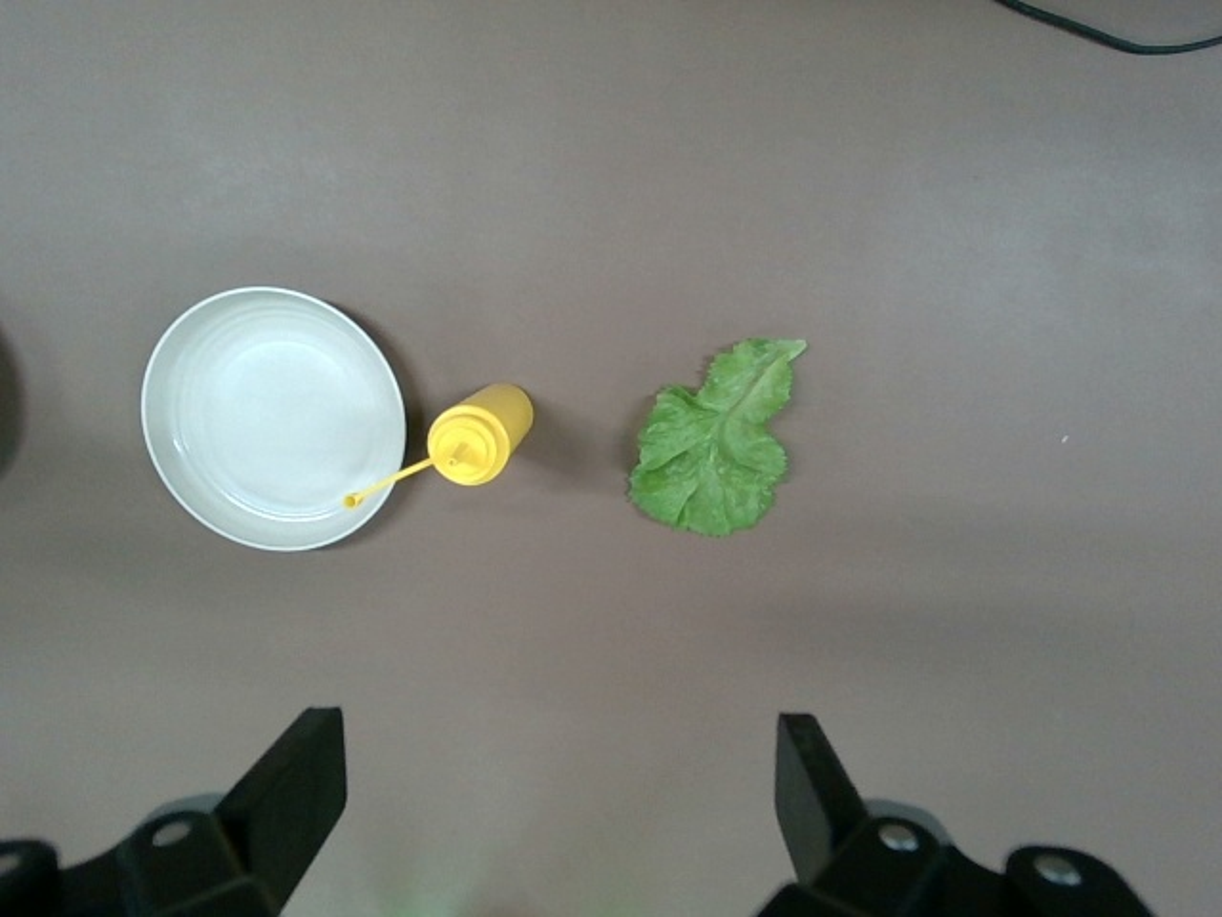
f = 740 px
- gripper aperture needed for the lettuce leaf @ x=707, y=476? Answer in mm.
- Approximately 98 mm.
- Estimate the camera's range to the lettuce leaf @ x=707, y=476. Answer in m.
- Depth: 0.565 m.
